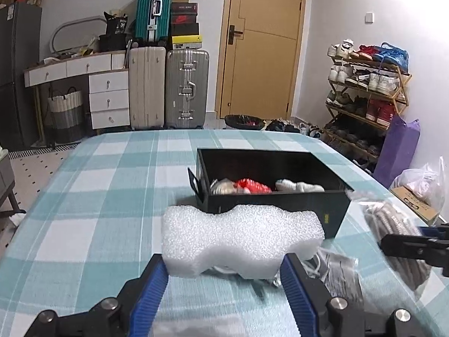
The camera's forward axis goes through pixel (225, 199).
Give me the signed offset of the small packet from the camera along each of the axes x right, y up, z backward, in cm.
(12.9, -8.3, -22.8)
